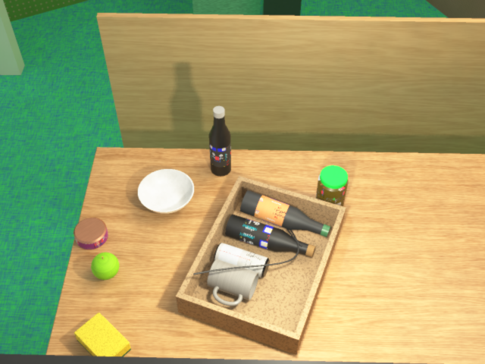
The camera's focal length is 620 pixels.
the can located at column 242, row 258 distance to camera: 1.5 m.
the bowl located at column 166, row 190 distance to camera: 1.7 m.
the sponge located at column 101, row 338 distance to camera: 1.4 m.
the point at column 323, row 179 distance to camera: 1.6 m.
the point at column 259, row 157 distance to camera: 1.8 m.
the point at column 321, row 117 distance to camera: 2.1 m.
